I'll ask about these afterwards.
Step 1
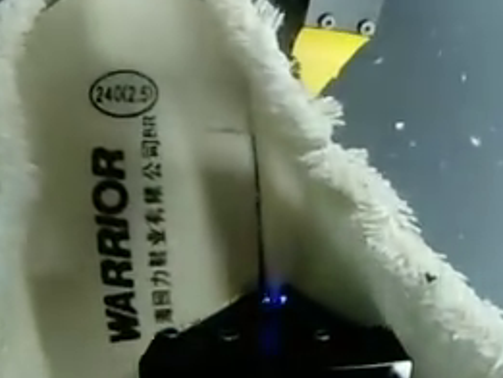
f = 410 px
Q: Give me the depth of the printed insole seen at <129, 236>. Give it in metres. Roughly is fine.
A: 0.10 meters.
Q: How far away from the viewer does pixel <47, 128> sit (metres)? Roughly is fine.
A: 0.09 meters.
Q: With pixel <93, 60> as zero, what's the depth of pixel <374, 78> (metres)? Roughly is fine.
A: 0.05 meters.
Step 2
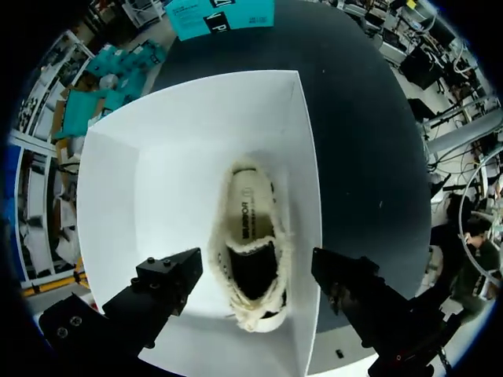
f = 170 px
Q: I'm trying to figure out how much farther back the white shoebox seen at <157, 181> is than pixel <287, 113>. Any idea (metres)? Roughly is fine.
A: 0.06 meters.
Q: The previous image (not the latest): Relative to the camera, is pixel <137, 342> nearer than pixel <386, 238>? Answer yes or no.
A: No.
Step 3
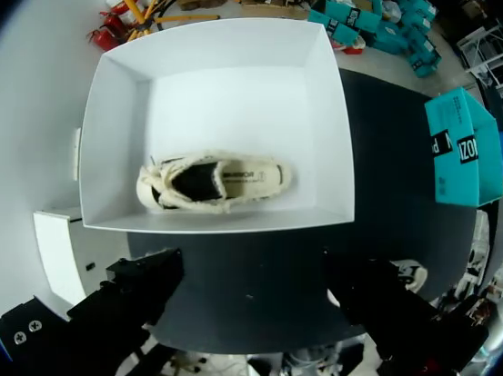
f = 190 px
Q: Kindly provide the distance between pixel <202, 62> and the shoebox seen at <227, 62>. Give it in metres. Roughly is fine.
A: 0.05 meters.
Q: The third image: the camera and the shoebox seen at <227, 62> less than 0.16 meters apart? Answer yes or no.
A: No.
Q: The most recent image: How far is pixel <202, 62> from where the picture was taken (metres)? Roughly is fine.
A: 0.31 meters.
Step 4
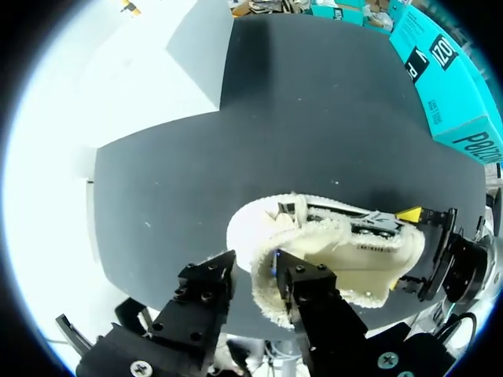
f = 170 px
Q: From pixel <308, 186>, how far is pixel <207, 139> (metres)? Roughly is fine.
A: 0.15 meters.
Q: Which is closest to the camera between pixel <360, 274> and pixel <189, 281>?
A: Pixel <189, 281>.
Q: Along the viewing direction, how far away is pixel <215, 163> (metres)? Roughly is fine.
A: 0.22 meters.
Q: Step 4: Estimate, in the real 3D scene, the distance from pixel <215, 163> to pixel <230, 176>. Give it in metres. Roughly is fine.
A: 0.03 meters.
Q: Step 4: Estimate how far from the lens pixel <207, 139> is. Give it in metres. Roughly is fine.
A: 0.22 meters.
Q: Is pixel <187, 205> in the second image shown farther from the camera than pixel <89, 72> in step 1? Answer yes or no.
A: Yes.
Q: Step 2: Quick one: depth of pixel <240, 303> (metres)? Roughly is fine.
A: 0.16 meters.
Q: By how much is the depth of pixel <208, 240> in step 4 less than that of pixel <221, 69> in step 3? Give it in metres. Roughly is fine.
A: 0.11 meters.
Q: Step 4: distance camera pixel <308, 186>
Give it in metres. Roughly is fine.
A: 0.20 meters.
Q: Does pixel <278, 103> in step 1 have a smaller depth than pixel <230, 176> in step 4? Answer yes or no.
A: Yes.
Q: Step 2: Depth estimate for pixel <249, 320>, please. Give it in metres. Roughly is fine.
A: 0.17 meters.
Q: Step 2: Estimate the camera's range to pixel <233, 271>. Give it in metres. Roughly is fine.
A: 0.18 meters.
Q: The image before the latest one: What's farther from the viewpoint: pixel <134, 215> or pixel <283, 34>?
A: Pixel <134, 215>.
